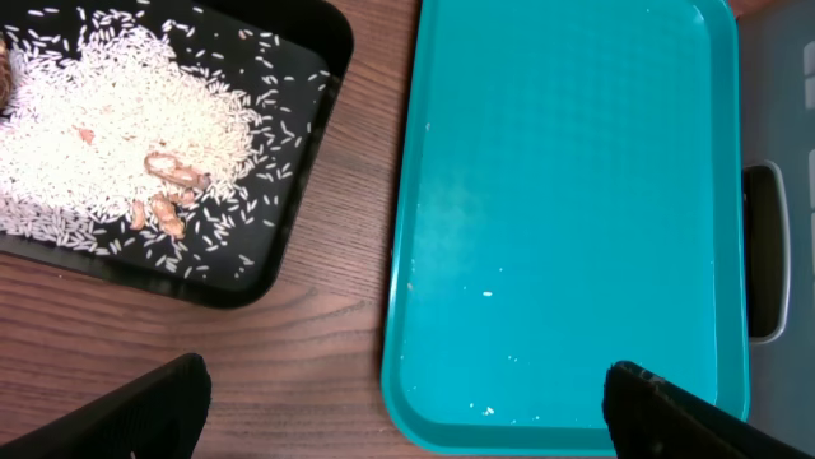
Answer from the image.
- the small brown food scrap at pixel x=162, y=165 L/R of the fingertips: left
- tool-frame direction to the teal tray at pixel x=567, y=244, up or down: down
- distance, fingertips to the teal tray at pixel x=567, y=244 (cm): 25.1
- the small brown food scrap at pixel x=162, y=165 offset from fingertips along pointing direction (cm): 15.6
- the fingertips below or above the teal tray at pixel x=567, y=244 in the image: below
